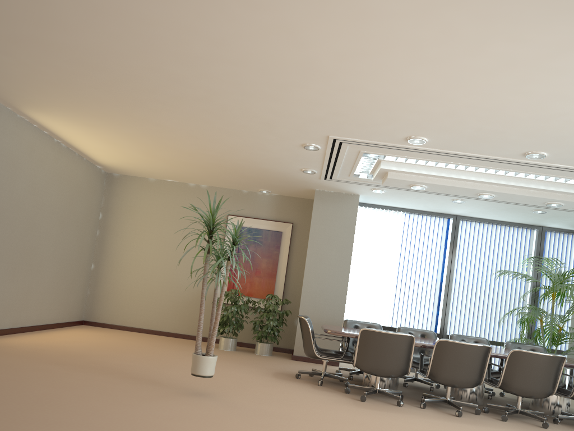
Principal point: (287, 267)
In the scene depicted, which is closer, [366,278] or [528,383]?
[528,383]

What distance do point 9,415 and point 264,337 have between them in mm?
5413

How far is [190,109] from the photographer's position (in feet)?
18.4

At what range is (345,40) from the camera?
145 inches

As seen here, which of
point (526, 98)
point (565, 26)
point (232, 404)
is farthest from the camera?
point (232, 404)

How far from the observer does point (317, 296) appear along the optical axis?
8681 millimetres

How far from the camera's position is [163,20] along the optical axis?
12.3 ft

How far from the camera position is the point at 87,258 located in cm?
947

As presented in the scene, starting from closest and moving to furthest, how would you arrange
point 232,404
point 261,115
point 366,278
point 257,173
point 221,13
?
point 221,13 < point 232,404 < point 261,115 < point 257,173 < point 366,278

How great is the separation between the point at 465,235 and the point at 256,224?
13.2 ft

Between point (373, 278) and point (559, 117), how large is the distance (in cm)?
525

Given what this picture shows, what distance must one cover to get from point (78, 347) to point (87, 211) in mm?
3295

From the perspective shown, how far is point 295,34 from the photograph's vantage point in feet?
12.1

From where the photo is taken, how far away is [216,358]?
4939mm

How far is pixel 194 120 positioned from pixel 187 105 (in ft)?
1.64

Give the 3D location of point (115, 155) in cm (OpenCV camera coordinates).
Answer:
(-288, -189, 828)

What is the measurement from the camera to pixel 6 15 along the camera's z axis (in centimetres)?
402

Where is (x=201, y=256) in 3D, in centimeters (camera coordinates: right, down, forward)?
(-168, -23, 971)

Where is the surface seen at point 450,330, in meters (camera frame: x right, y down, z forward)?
(3.09, 1.17, 9.34)

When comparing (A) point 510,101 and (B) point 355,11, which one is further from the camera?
(A) point 510,101

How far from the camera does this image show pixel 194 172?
28.8 feet

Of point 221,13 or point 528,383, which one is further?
point 528,383

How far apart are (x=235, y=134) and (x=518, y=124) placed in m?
3.29
